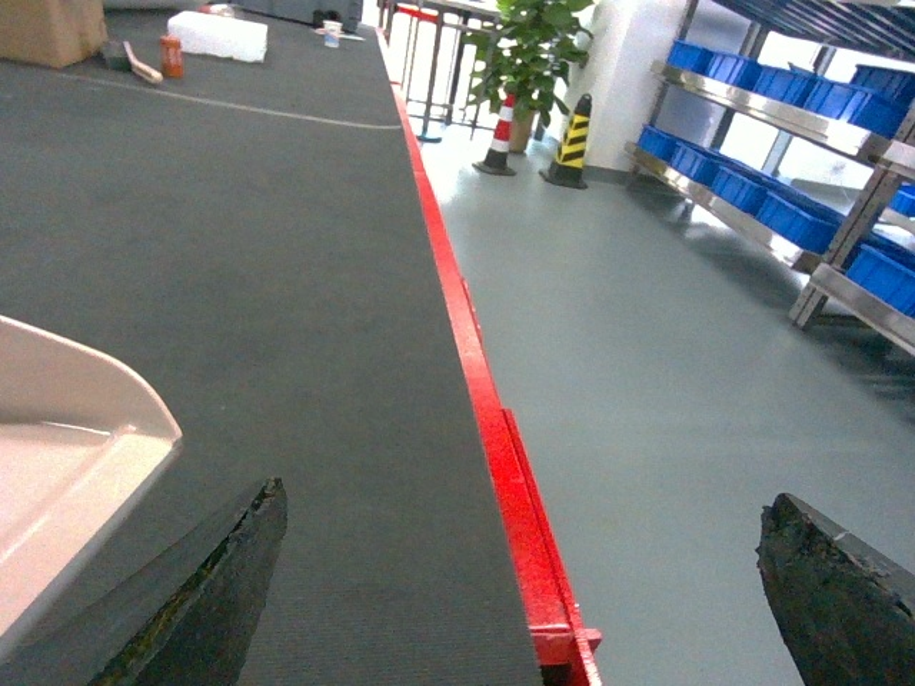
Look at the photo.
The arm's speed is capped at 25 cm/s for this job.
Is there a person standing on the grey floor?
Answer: No, nobody is there.
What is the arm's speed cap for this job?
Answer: 25 cm/s
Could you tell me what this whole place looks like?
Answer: A long dark work surface with a red edge runs away from the camera, with a pale pinkish container at the left and a few small items at the far end. To the right is a grey floor with metal shelves of blue bins. A leafy plant and two striped safety cones stand in the background.
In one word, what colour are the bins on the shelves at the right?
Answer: Blue
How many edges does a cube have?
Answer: A cube has twelve edges.
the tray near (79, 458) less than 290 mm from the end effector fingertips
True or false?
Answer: True
